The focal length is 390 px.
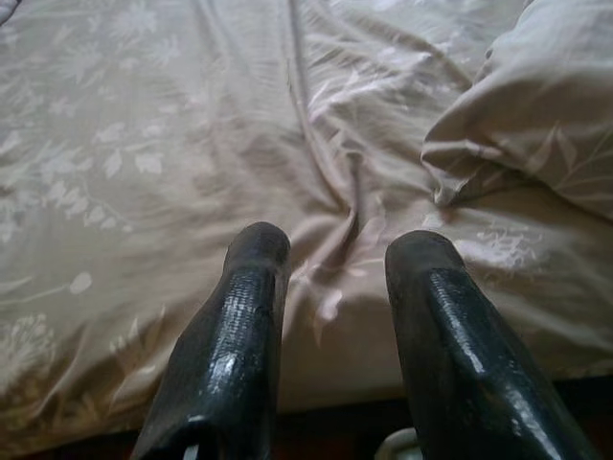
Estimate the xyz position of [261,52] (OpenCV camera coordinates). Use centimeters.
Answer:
(-5.9, -21.8, 46.2)

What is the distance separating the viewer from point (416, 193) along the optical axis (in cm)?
33.5

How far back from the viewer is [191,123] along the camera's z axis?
1.367 ft

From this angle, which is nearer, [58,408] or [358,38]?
[58,408]

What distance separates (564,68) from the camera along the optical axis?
26.7 centimetres

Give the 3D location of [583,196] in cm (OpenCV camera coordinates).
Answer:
(21.5, -2.5, 29.1)

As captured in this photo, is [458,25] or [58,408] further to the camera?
[458,25]

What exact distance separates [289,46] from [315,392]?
1.277 ft

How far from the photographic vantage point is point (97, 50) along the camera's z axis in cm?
51.0

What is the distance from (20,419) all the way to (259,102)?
374mm

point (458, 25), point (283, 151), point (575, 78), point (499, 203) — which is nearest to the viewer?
point (575, 78)

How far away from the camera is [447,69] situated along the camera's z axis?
0.397m

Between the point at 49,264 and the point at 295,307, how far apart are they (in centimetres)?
23.9

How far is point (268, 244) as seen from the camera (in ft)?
0.291

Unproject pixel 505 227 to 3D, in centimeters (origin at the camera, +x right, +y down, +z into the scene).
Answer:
(16.2, -0.1, 30.9)

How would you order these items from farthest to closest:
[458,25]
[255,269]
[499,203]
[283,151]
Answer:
[458,25] → [283,151] → [499,203] → [255,269]

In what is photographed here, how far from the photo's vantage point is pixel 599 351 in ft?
1.008

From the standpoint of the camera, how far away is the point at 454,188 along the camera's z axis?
32.5cm

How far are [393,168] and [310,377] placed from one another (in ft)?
0.654

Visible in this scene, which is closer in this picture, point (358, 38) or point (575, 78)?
point (575, 78)

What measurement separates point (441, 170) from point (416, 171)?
0.022 meters

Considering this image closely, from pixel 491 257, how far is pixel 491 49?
201 millimetres

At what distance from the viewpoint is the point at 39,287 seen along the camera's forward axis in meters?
0.339
